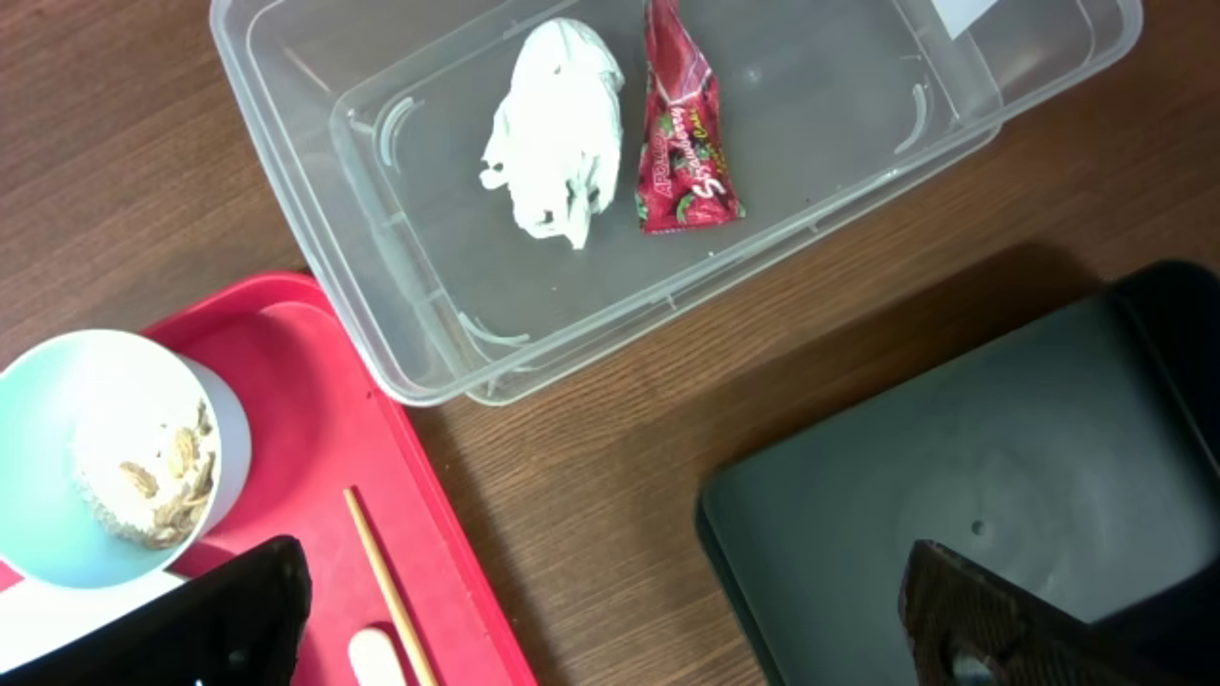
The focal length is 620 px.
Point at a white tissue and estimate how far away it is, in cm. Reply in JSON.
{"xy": [557, 126], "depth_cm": 30.1}
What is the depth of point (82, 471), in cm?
31.3
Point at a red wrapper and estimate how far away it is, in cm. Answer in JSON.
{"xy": [689, 201], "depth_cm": 31.0}
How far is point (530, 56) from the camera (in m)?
0.298
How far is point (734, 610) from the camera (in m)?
0.314
